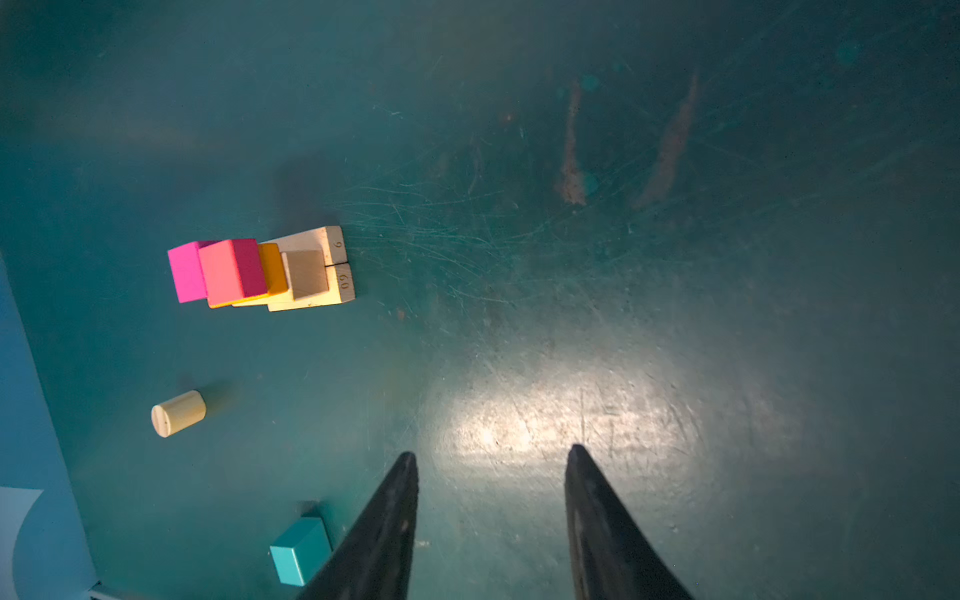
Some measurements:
From fingertips to the teal cube at (x=301, y=548), what's the distance? Give it in centimeters.
about 27.5 centimetres
Is the red cube at (x=231, y=263) less than 40 centimetres from the gripper's fingertips? (yes/no)
yes
Hey, is the magenta cube at (x=185, y=255) within 10 centimetres of your fingertips right now? (yes/no)
no
